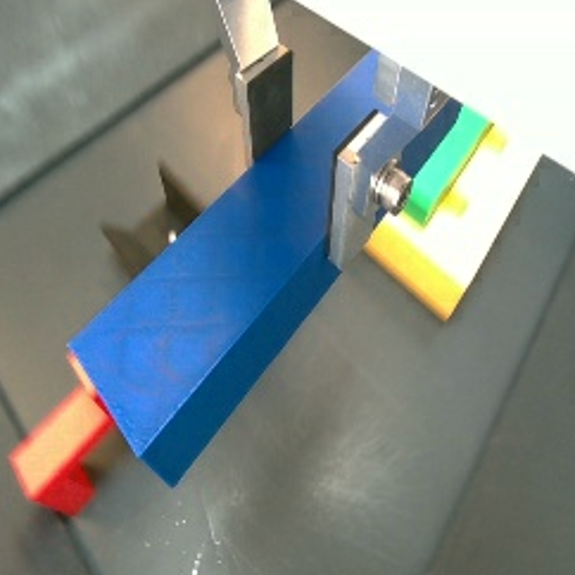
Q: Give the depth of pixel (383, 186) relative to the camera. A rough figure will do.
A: ~4 in.
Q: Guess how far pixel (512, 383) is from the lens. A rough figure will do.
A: ~14 in.
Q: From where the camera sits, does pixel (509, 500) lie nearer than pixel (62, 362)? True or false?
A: True.
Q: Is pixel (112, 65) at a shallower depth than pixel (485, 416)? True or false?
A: False.
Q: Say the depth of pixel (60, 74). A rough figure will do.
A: ~18 in.
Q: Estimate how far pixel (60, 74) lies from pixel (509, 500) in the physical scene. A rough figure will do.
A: ~24 in.
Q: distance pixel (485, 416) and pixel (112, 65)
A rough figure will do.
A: ~22 in.
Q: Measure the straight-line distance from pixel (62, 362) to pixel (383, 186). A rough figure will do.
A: ~15 in.
